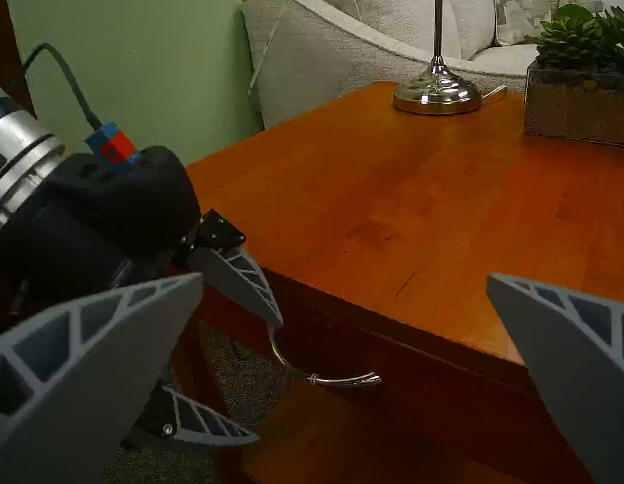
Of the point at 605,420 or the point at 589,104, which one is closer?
the point at 605,420

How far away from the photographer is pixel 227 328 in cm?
42.8

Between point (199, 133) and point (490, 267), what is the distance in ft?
2.855

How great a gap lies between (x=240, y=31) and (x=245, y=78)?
0.407 feet

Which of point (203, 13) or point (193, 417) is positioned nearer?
point (193, 417)

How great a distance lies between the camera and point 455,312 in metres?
0.276

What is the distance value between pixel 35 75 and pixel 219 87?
1.448 feet

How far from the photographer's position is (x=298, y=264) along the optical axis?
13.35 inches

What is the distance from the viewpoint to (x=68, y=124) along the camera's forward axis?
0.753 meters

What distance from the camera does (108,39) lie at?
762 millimetres

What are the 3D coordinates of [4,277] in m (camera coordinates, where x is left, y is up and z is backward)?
(0.142, -0.019, -0.189)

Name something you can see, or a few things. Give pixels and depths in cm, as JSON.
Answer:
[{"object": "drawer", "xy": [427, 375], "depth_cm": 28.8}]

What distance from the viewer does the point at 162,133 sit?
0.931 meters

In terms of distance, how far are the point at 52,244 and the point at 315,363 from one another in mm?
236

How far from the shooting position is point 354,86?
920 mm

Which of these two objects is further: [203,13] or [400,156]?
[203,13]

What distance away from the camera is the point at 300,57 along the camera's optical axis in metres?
0.969

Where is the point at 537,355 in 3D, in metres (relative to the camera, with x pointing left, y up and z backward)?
(-0.049, -0.026, -0.089)
